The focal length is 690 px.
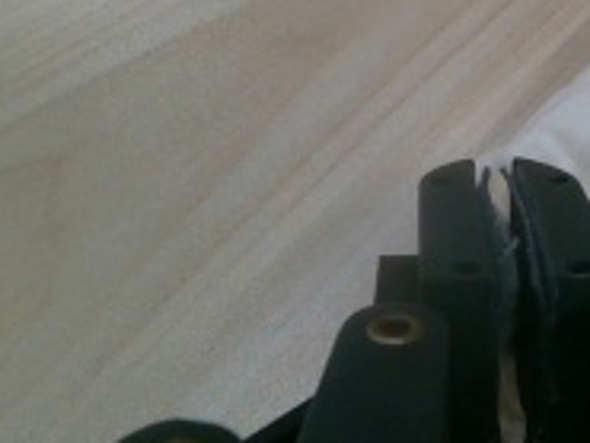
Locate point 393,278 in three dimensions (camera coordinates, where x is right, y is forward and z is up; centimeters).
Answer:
(1.2, 8.3, -0.7)

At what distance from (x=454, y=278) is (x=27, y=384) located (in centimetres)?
7.4

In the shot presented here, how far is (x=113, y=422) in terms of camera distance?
11.3cm

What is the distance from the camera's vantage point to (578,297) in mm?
70

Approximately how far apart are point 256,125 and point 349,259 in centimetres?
3.2

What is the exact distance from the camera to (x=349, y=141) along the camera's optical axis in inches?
5.09

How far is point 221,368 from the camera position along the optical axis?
0.375ft

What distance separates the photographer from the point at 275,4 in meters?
0.144

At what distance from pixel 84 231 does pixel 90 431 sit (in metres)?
0.033

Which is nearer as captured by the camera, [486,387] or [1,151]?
[486,387]

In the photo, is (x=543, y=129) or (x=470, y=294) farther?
(x=543, y=129)

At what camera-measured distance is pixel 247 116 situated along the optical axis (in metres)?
0.133

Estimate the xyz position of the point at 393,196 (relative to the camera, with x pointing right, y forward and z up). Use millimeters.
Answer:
(18, 124, 5)

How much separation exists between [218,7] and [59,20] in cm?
3.1

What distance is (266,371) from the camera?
11.3 cm

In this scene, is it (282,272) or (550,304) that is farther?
(282,272)

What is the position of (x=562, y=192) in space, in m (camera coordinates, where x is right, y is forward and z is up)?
(0.034, 0.085, 0.004)

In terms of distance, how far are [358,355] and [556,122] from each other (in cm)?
6.3

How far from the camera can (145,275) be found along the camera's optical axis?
0.400 ft

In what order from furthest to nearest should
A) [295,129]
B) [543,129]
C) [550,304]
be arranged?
[295,129] > [543,129] > [550,304]

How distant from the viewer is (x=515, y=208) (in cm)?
9.0

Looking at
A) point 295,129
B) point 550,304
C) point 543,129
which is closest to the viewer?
point 550,304

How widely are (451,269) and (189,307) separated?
2.20 inches
